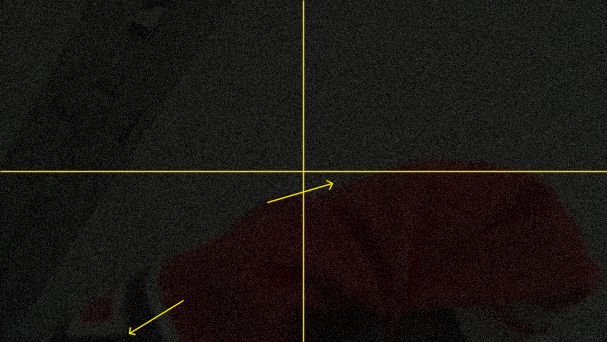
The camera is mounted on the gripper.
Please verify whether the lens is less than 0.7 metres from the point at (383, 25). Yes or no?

Yes

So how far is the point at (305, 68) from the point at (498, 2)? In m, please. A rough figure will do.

0.21 metres

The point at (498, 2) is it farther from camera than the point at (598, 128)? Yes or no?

No

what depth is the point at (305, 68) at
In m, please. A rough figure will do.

0.52 metres

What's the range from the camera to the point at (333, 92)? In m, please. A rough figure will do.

0.54 metres

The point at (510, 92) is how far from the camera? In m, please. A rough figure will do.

0.60 metres

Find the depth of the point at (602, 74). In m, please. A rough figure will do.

0.62 metres

